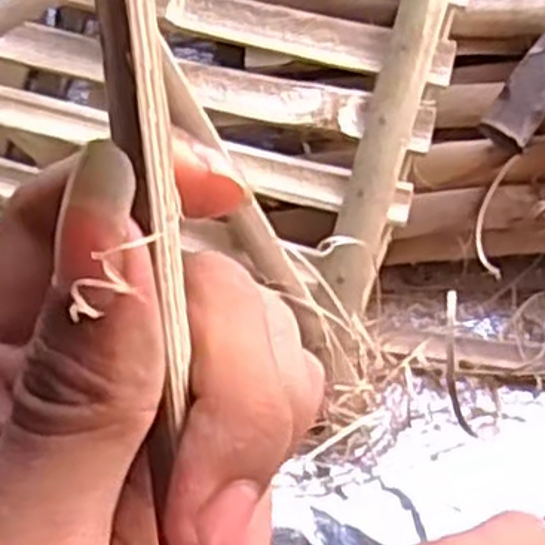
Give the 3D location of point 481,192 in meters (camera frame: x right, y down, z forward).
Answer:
(0.137, -0.052, 0.614)

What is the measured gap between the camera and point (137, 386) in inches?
5.63

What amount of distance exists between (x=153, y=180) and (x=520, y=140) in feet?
1.557

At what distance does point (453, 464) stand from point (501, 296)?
11.9cm

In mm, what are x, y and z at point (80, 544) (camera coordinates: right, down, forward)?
(-27, 38, 142)

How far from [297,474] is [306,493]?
15 mm

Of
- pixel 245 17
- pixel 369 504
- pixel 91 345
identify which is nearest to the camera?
pixel 91 345

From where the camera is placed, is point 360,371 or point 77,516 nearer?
point 77,516

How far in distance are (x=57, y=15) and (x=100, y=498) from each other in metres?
0.672

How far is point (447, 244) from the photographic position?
24.61 inches

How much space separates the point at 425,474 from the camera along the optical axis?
587 mm

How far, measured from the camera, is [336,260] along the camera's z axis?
598mm

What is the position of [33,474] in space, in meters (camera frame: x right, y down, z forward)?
(-0.033, 0.028, 0.140)

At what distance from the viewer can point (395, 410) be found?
0.600 m

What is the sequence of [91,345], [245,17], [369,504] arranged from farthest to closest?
[245,17] → [369,504] → [91,345]

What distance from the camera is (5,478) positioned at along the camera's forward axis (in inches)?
5.53

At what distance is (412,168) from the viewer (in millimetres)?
625

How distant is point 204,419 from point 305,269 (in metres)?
0.451

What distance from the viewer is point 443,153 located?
0.617 m

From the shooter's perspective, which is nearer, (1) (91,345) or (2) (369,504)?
(1) (91,345)

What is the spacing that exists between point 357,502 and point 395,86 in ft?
0.833

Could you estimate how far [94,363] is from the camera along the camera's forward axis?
5.54 inches
